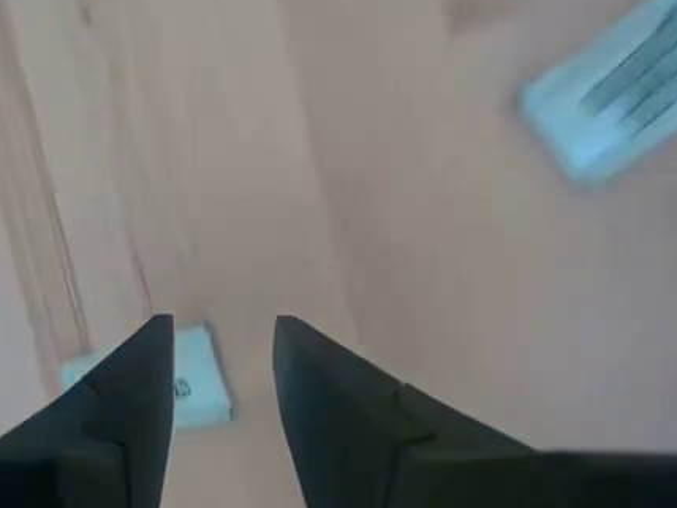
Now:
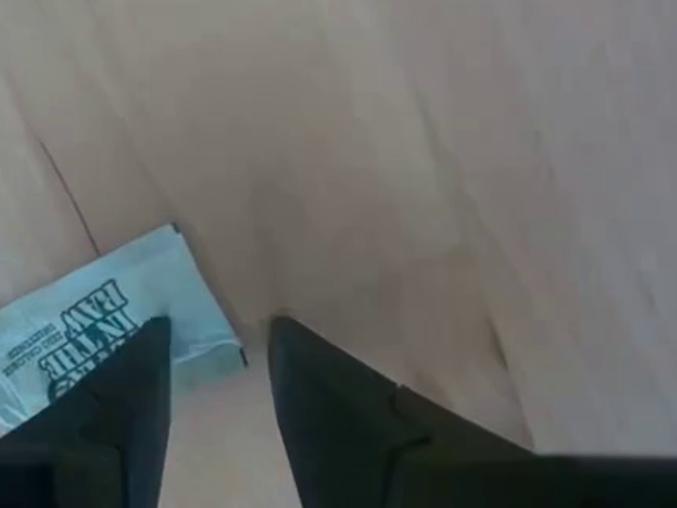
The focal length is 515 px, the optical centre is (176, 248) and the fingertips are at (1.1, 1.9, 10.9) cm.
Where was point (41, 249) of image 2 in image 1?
[124, 322]
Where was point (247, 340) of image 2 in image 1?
[236, 404]
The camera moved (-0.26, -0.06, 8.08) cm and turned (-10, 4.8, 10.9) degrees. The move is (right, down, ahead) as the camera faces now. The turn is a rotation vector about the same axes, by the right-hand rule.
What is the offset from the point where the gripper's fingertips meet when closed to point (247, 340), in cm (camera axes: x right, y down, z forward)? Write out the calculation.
In image 1: (236, 404)
Lens distortion: small
Corrected for the turn = (236, 404) rotated by (10, -4.8, -10.9) degrees = (210, 300)
Disparity in y = 300 - 340 = -40 px
Pixels from centre = 300 - 248 = 52 px
Depth = (focal length · move down - pixels from centre · move ahead) / disparity = (515 · (-0.06) - 52 · 8.08) / (-40) = (-30.9 - 420.16) / (-40) = -451.06 / (-40) = 11.3 cm
Right of the camera = (x - centre x) · depth / focal length = (247 - 176) · 11.3 / 515 = 1.6 cm
Down from the camera = (y - centre y) · depth / focal length = (340 - 248) · 11.3 / 515 = 2.0 cm
Offset = (right, down, depth) - fingertips = (1.6, 2.0, 11.3) - (1.1, 1.9, 10.9) = (0.5, 0.1, 0.4) cm
Between the fingers? yes
